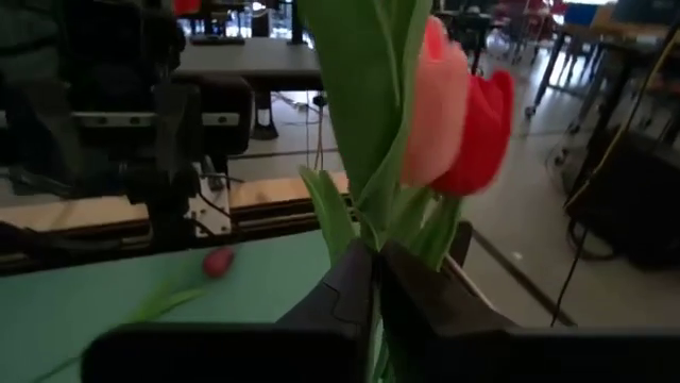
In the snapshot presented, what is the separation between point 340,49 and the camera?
3.20 inches

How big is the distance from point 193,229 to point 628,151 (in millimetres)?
2113

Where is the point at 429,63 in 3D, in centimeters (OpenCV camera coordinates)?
(2.3, -3.5, 9.2)

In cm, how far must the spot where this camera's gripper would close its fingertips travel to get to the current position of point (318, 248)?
41.7

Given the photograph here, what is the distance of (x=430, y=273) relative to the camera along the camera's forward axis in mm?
79

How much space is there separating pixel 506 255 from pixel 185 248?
1740 mm

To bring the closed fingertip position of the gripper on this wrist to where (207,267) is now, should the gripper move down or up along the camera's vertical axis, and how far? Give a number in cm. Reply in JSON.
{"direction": "down", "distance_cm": 7.9}

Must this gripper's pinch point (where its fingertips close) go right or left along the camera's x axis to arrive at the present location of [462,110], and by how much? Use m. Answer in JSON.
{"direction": "right", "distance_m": 0.025}

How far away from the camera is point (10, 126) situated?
0.179 metres

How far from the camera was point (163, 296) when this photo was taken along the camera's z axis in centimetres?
42.6

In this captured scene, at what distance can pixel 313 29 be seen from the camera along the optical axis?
81 millimetres

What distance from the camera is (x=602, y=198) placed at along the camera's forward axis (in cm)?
189.4

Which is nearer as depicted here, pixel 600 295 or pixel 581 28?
pixel 600 295

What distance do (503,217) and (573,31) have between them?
2162mm

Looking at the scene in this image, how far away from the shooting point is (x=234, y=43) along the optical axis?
3.935 feet

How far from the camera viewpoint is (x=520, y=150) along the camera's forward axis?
9.877 feet

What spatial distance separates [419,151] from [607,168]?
2245 millimetres

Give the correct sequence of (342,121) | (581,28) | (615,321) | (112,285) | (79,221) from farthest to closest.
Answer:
(581,28) → (615,321) → (79,221) → (112,285) → (342,121)

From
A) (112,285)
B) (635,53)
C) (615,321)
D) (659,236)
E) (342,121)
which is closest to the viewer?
(342,121)

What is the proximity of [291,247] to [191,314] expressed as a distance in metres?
0.162

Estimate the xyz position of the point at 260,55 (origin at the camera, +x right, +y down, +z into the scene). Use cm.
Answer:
(-25.1, -42.1, 105.8)

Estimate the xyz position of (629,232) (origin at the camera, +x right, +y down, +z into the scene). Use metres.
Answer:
(1.507, 0.204, 1.803)

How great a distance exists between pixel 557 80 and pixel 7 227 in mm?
4521

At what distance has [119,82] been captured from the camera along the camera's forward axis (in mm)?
208

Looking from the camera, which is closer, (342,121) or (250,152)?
(342,121)

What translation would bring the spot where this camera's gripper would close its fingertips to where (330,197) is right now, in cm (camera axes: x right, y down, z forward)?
(-1.6, -1.7, 4.1)
